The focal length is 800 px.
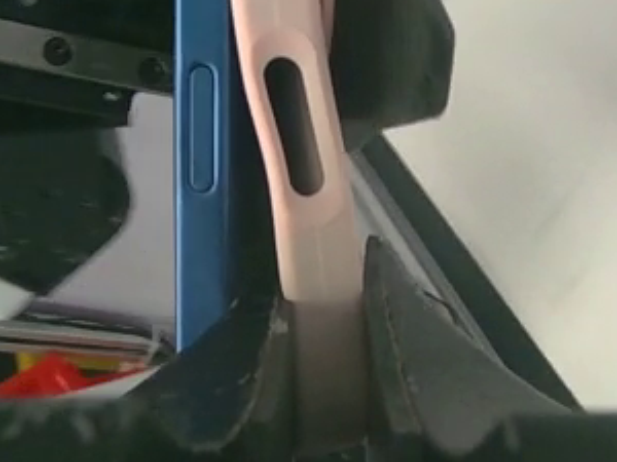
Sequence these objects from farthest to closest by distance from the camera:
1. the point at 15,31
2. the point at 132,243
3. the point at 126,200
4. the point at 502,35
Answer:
the point at 132,243 > the point at 502,35 > the point at 126,200 > the point at 15,31

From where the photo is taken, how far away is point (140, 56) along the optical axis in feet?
0.58

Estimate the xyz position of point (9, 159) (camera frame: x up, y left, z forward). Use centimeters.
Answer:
(2.3, 9.6, 26.1)

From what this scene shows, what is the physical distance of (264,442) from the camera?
0.245ft

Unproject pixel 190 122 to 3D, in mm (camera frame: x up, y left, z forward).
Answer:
(17, 18, 124)

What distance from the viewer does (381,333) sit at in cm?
10.0

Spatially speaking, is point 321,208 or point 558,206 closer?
point 321,208

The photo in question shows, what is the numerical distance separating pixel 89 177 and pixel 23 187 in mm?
21

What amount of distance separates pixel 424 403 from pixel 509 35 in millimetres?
497

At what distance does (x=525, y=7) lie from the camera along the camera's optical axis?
525mm

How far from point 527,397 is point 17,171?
22.1 cm

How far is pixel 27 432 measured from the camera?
0.113 ft

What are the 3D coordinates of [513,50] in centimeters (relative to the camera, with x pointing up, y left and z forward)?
(12.3, -13.9, 53.0)

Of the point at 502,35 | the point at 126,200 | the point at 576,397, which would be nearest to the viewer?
the point at 126,200

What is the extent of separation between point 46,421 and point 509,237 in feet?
1.61

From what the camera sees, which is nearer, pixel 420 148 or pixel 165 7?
pixel 165 7

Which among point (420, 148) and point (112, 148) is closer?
point (112, 148)

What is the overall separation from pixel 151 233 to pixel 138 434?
73.3cm

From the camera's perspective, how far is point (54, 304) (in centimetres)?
77.1

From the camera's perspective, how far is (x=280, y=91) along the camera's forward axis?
0.11 metres

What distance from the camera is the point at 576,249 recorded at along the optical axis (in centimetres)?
46.1

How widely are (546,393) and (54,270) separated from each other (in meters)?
0.29

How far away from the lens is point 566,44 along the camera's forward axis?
1.607ft
